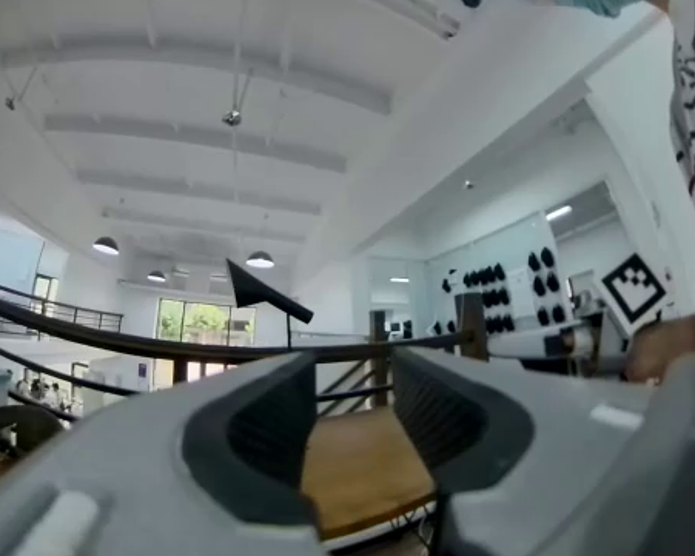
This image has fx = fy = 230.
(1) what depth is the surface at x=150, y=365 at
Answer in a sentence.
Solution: The surface at x=150, y=365 sits 630.3cm from the camera.
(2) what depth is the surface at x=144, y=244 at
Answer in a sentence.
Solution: The surface at x=144, y=244 sits 591.2cm from the camera.
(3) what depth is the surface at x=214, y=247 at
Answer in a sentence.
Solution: The surface at x=214, y=247 sits 669.6cm from the camera.
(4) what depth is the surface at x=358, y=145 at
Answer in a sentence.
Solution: The surface at x=358, y=145 sits 347.1cm from the camera.
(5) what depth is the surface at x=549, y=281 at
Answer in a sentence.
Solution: The surface at x=549, y=281 sits 260.6cm from the camera.
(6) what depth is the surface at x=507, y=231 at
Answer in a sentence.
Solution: The surface at x=507, y=231 sits 319.3cm from the camera.
